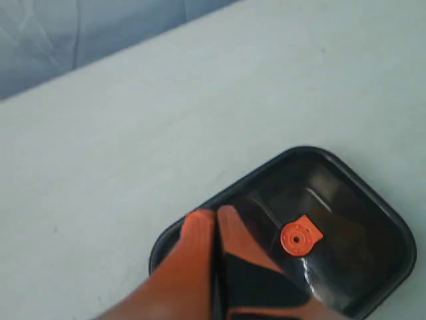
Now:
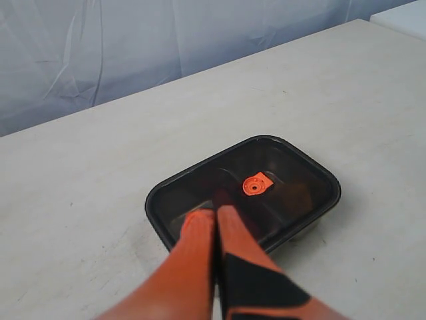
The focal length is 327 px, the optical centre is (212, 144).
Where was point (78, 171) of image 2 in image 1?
[59, 176]
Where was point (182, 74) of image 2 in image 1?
[187, 17]
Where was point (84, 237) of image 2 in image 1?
[72, 281]
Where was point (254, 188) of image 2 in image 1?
[296, 240]
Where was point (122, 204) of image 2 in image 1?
[118, 231]
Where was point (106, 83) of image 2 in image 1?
[88, 33]
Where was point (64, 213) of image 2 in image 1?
[46, 242]
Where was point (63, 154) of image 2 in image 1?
[39, 148]
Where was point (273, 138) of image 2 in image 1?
[319, 152]
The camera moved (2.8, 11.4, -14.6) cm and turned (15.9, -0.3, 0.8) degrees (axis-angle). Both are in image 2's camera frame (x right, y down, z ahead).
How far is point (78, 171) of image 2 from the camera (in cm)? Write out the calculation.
Same point in image 1: (59, 176)
Lens distortion: small
With the camera's turn undone = (59, 176) rotated by (-15.9, 0.3, -0.8) degrees = (52, 275)
Parallax in y = 275 − 171 = 104 px
Pixels from centre = 275 − 144 = 131 px
Depth = (focal length × move down − pixels from centre × move ahead) ÷ parallax = (327 × 11.4 − 131 × (-14.6)) ÷ 104 = (3727.8 − (-1912.6)) ÷ 104 = 5640.4 ÷ 104 = 54.2 cm
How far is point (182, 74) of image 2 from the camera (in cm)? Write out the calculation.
Same point in image 1: (187, 17)
Lens distortion: small
With the camera's turn undone = (187, 17) rotated by (-15.9, 0.3, -0.8) degrees = (189, 114)
Parallax in y = 114 − 74 = 40 px
Pixels from centre = 114 − 144 = -30 px
Depth = (focal length × move down − pixels from centre × move ahead) ÷ parallax = (327 × 11.4 − (-30) × (-14.6)) ÷ 40 = (3727.8 − 438) ÷ 40 = 3289.8 ÷ 40 = 82.2 cm
